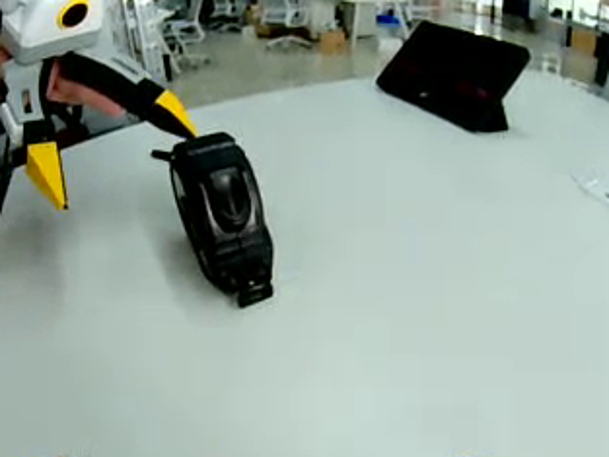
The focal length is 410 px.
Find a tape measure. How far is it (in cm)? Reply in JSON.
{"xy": [222, 214], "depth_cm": 23.2}
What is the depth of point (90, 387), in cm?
20.9
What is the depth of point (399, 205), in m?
0.327
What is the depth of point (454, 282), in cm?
25.3
